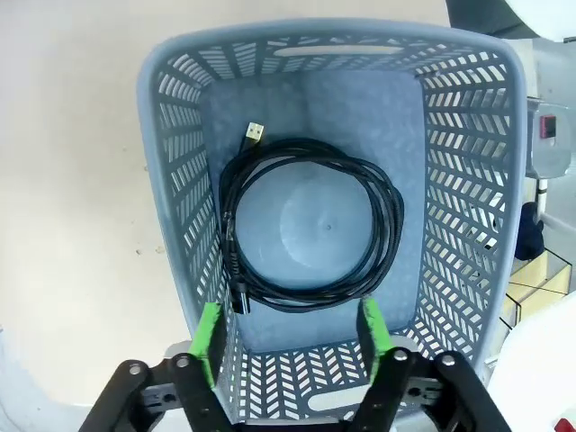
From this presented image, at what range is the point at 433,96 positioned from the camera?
252 millimetres

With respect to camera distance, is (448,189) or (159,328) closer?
(448,189)

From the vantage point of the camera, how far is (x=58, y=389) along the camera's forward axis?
341 mm

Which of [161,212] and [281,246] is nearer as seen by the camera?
[161,212]

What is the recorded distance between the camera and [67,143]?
24.7 centimetres

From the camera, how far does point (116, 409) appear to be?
0.236 ft

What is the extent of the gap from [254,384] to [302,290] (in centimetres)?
10.9

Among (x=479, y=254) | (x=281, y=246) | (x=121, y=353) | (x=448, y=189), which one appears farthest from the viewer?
(x=121, y=353)

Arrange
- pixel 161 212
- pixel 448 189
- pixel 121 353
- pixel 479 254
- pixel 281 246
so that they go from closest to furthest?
pixel 161 212 < pixel 479 254 < pixel 448 189 < pixel 281 246 < pixel 121 353

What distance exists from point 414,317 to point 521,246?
131.8cm

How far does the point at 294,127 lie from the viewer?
0.876 feet

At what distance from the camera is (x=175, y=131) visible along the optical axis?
0.573ft

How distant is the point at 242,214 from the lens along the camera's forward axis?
28.8 centimetres

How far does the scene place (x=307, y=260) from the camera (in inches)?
12.24

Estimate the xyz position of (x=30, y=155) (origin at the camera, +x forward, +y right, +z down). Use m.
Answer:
(0.244, -0.253, -0.066)

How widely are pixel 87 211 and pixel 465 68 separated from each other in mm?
341

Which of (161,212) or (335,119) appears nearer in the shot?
(161,212)

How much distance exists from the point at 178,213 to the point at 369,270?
211 millimetres

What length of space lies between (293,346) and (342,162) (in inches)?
8.12

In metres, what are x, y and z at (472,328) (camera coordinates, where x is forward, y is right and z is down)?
(0.240, 0.158, 0.091)

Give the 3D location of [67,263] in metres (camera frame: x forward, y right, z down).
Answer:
(0.284, -0.230, 0.042)

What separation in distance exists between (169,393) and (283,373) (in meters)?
0.25

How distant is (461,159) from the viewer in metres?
0.23
